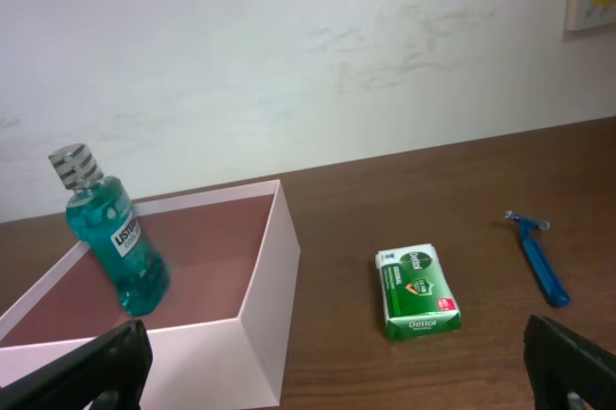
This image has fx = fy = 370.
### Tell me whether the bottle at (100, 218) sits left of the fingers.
yep

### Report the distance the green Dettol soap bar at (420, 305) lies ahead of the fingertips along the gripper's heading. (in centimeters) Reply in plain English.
Counting only the direction the gripper points, the green Dettol soap bar at (420, 305) is ahead of the jaw tips by 15.8cm.

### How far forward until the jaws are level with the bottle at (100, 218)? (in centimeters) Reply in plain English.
The remaining forward travel before the fingers are even with the bottle at (100, 218) is 22.0cm.

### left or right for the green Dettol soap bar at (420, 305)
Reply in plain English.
To center on the green Dettol soap bar at (420, 305), the arm must translate right.

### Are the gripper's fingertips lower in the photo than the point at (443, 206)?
Yep.

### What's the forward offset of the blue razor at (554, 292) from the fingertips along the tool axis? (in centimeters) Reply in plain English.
The approach-axis offset between the TCP and the blue razor at (554, 292) is 17.0cm.

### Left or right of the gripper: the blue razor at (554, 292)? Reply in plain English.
With respect to the fingers, the blue razor at (554, 292) is located on the right.

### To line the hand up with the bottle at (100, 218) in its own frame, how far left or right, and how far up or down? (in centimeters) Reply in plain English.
The in-plane displacement from the gripper axis to the bottle at (100, 218) amounts to 20.3cm left and 7.7cm down.

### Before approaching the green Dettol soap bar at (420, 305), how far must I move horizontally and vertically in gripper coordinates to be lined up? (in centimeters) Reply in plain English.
To center the green Dettol soap bar at (420, 305) on the tool axis, the gripper moves 7.1cm right and 12.1cm down.

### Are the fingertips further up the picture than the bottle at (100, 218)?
Nope.

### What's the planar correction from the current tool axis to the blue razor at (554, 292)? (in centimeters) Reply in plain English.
The sideways and vertical offset from the gripper's axis to the blue razor at (554, 292) is 18.3cm right and 11.7cm down.

